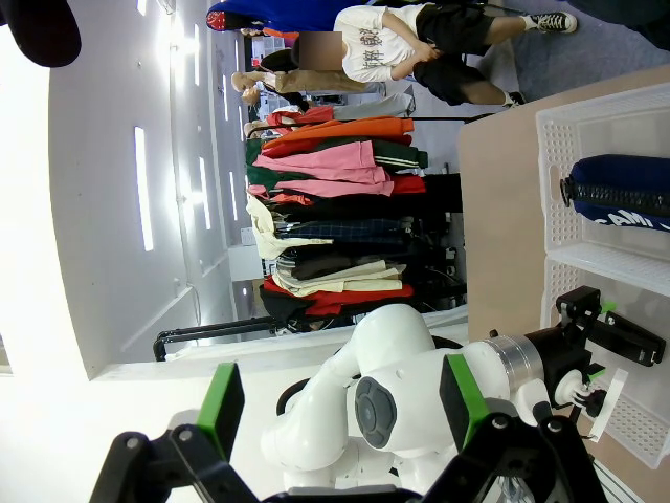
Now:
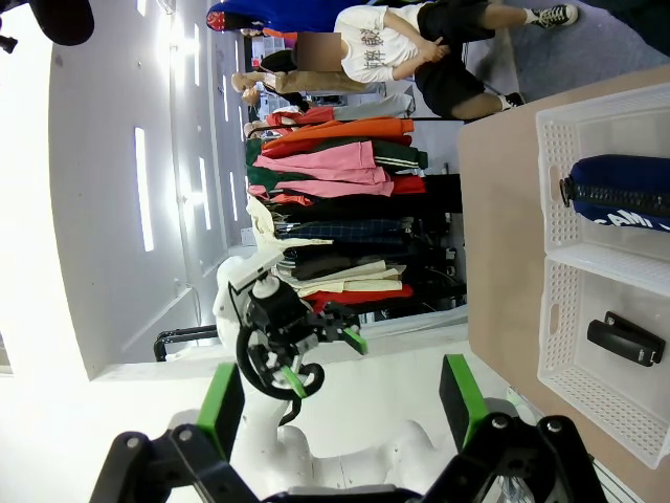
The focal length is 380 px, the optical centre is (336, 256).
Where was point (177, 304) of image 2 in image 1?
[177, 304]
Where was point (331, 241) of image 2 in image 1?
[331, 241]
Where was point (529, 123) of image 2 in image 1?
[529, 122]
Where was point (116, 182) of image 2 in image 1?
[116, 182]
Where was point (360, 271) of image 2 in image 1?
[360, 271]
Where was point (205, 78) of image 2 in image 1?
[205, 77]
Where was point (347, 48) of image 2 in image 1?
[346, 48]
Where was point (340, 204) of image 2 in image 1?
[340, 204]
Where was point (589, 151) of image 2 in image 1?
[589, 151]
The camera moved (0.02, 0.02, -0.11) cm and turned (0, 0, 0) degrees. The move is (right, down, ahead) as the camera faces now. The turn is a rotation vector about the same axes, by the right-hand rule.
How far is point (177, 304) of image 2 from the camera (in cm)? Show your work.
Same point in image 1: (177, 304)
Lens distortion: too large to triangulate
Depth by eye ≈ 350.2 cm
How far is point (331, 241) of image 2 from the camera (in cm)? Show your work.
Same point in image 1: (331, 241)
Lens distortion: small
With the camera's turn undone = (331, 241) rotated by (0, 0, 0) degrees = (331, 241)
Disparity in x = 331 - 331 = 0 px, too small to triangulate
Depth by eye ≈ 188.2 cm
